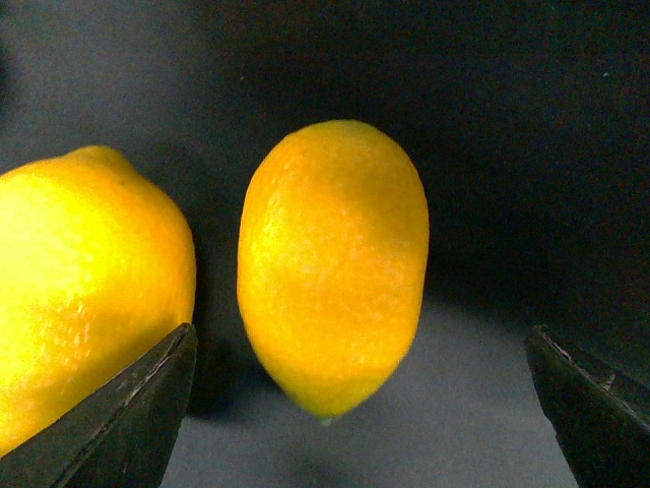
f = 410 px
> How far apart are the dark shelf tier at pixel x=508, y=122 and the lemon at pixel x=333, y=264 in real space, point to point?
(A) 5.7 in
(B) 3.8 in
(B) 3.8 in
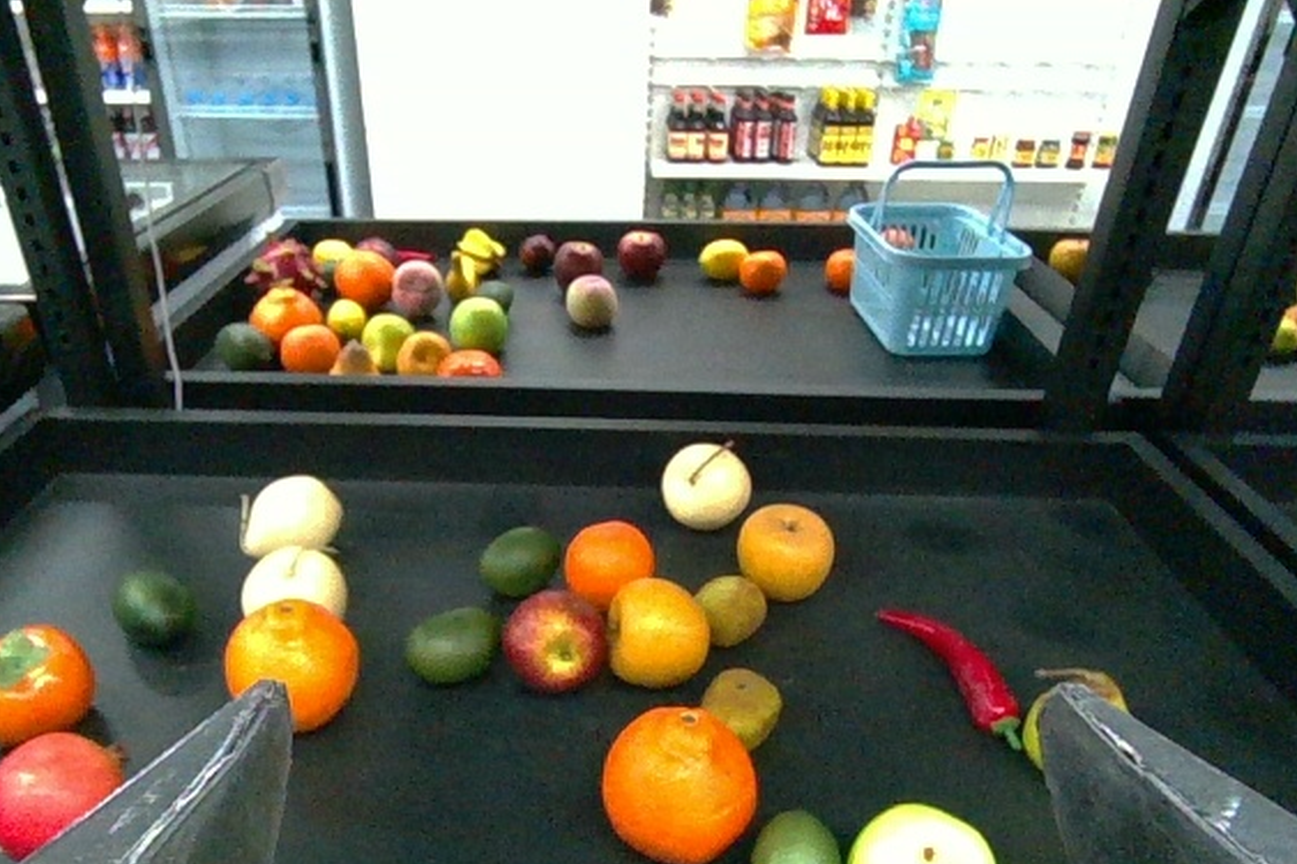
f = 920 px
> How far apart are the orange at pixel x=676, y=784 and the red chili at pixel x=957, y=664 in real space, point to point?
(A) 11.8 in
(B) 17.8 in
(C) 7.8 in
(A) 11.8 in
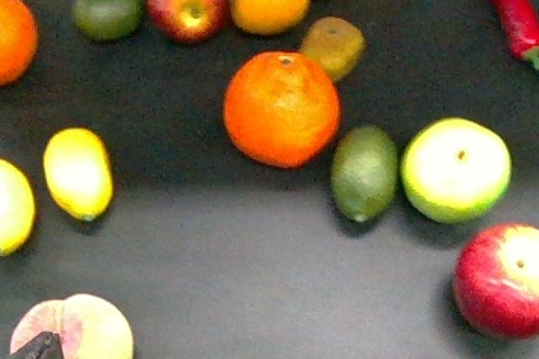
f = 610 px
> How far apart are the pale peach at pixel x=74, y=344 and the smaller oval yellow fruit at pixel x=77, y=170 in real space, point to point?
(A) 11.1 in
(B) 6.2 in
(C) 20.1 in
(D) 3.4 in
(B) 6.2 in
